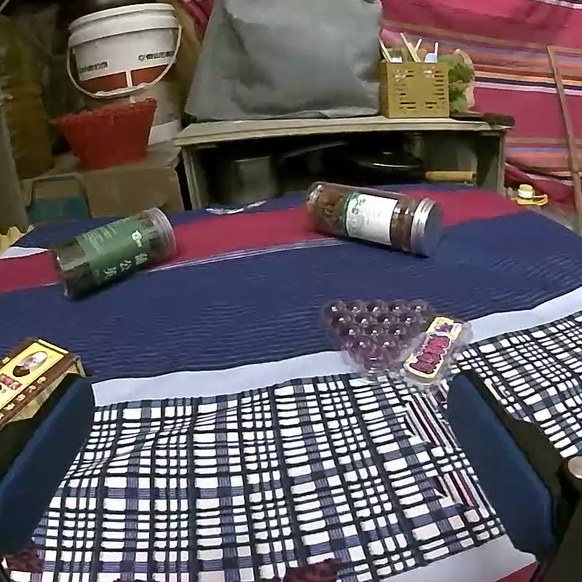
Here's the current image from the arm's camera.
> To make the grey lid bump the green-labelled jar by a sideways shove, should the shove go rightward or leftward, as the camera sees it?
leftward
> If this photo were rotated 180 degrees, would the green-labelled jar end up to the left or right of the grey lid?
right
